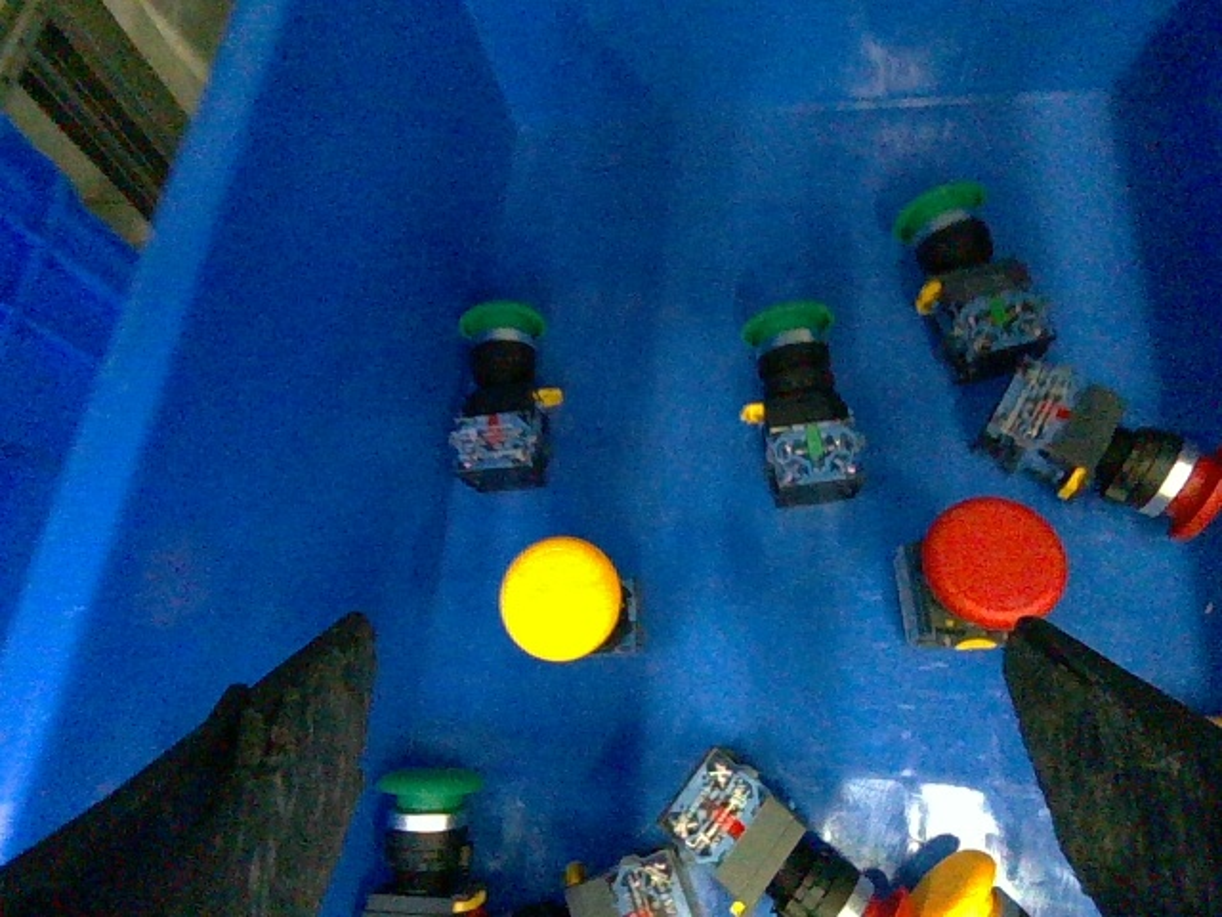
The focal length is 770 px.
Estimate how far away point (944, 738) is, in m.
0.26
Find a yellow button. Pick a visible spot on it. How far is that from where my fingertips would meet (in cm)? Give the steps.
Where the fingertips would meet: at (678, 628), depth ~ 10.2 cm
Yellow button: at (564, 598), depth ~ 22.8 cm
Forward = object depth - fingertip depth = 22.8 - 10.2 = 12.6 cm
Right of the fingertips ~ -2.3 cm
Down from the fingertips ~ 1.8 cm
Distance = sqrt(forward**2 + right**2 + down**2) = sqrt(12.6**2 + (-2.3)**2 + 1.8**2) = 12.9 cm
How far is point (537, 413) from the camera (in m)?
0.32
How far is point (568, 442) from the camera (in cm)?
32.5
